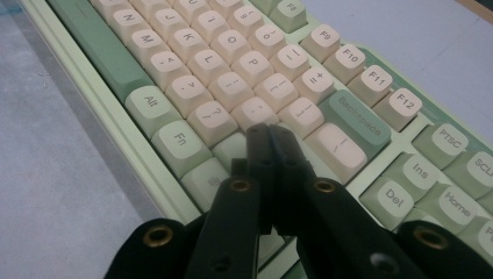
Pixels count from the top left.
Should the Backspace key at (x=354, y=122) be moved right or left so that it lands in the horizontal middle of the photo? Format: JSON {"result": "left"}
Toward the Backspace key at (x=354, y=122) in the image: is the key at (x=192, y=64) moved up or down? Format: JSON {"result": "down"}
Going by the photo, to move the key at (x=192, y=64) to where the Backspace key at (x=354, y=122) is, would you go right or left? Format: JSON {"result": "right"}
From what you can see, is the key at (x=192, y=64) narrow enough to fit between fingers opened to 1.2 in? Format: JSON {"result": true}
